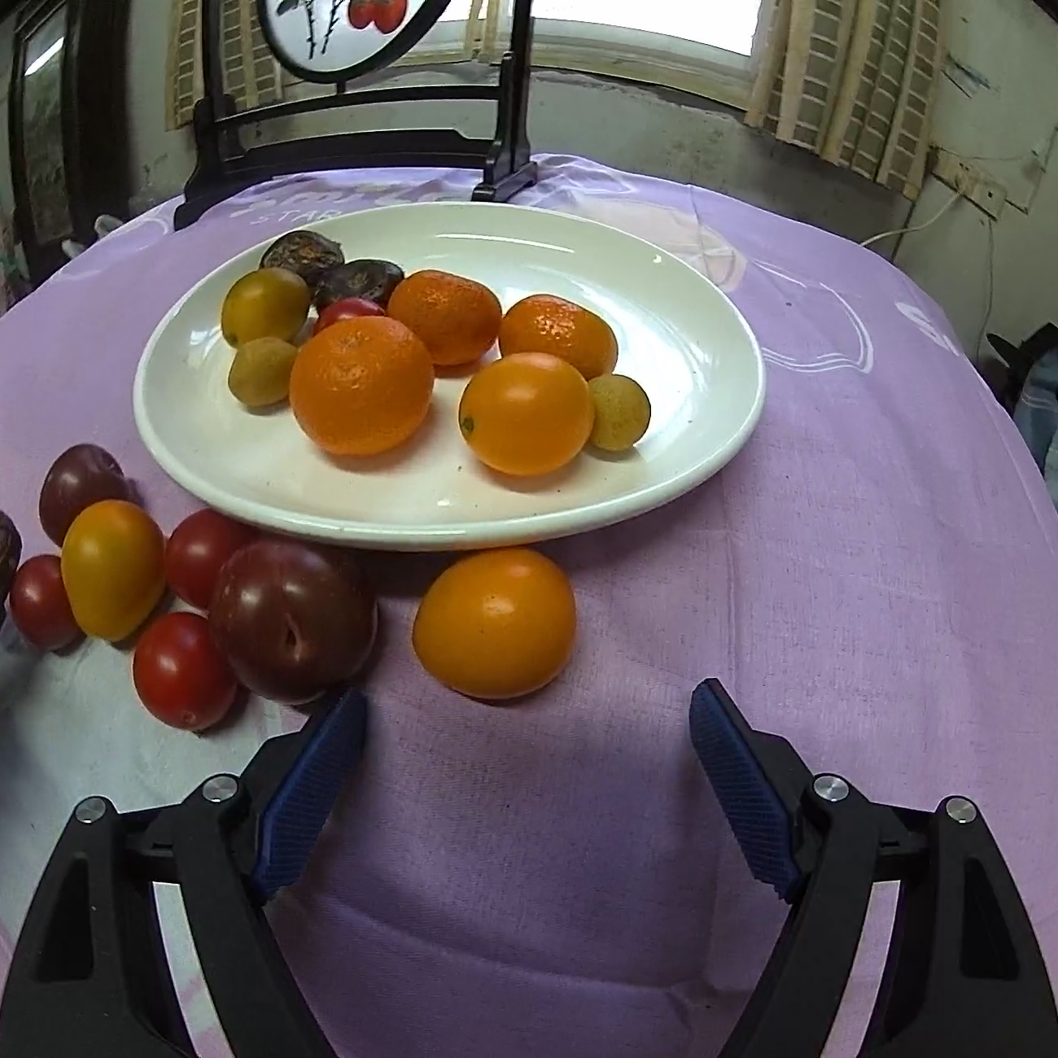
the orange tomato at pixel (495, 622) width estimate: 3.8 cm.
camera-to-orange tomato at pixel (495, 622) distance: 10.6 cm.
closest between the yellow tomato at pixel (113, 567) and the white oval plate at pixel (689, 350): The yellow tomato.
the dark plum at pixel (291, 622) distance to camera: 9.7 cm.
